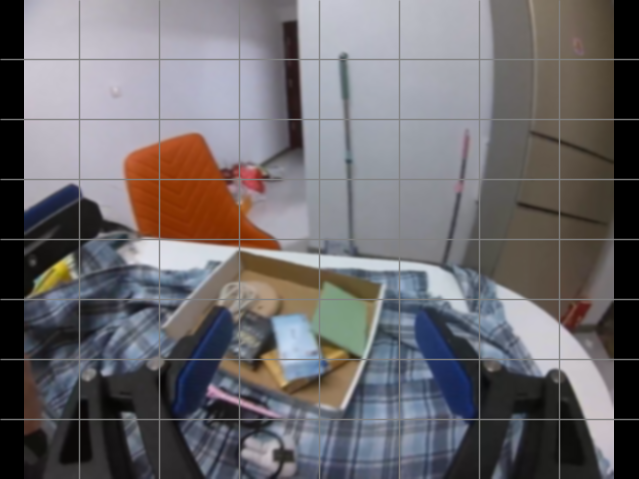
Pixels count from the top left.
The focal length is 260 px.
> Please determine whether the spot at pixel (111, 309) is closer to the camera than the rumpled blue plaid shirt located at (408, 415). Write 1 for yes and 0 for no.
0
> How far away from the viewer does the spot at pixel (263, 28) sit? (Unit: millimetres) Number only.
2641
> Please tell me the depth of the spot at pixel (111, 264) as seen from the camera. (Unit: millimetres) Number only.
333
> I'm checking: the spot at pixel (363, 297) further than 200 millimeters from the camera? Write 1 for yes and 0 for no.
1
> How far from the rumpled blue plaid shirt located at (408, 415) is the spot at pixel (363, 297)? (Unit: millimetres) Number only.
180
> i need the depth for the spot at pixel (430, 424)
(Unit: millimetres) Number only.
207
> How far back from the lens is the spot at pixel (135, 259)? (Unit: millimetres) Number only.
479
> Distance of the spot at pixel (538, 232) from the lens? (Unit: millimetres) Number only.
712
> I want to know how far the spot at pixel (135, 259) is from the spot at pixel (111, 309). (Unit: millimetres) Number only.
184
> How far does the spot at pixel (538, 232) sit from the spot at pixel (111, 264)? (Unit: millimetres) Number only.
1202
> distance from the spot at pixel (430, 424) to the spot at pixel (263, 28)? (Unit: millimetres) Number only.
3990
